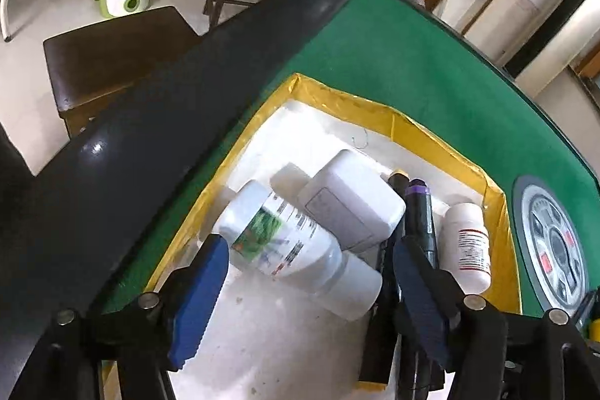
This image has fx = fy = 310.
Is the breadth of the white bottle at <264, 228> smaller than 0.05 m?
1. Yes
2. No
1
Work out how far the white bottle at <264, 228> is from the camera's viewpoint.
1. 0.073 m
2. 0.217 m
3. 0.126 m
3
